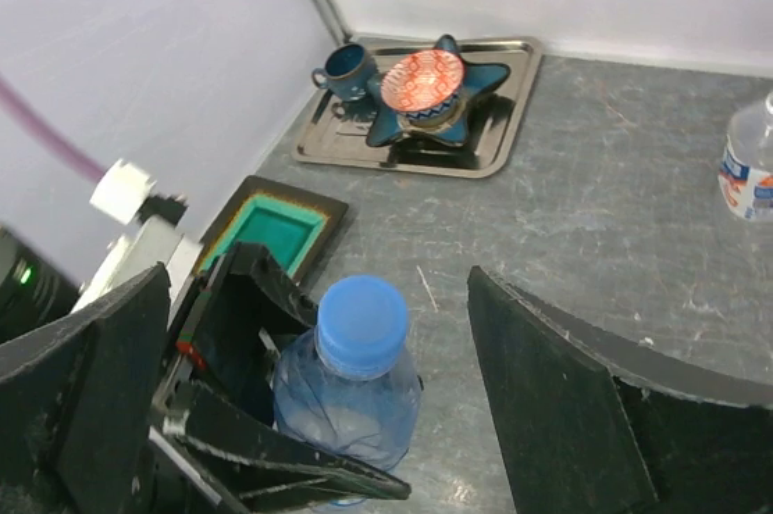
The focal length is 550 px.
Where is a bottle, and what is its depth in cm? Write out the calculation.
Position in the image: (326, 389)
Edges: (292, 344), (420, 387)
Apparent size = sqrt((420 - 292)^2 + (387 - 344)^2) = 135 px
Real size: about 6.3 cm
Distance = focal length * real size / apparent size = 550 * 6.3 / 135 = 25.7 cm
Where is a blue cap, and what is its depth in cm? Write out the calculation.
Position in the image: (363, 313)
Edges: (362, 275), (362, 378)
Apparent size = 378 - 275 = 103 px
Real size: about 3.8 cm
Distance = focal length * real size / apparent size = 550 * 3.8 / 103 = 20.3 cm
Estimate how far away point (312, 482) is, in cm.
25.4
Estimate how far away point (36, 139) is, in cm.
70.1
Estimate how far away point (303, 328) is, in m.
0.279
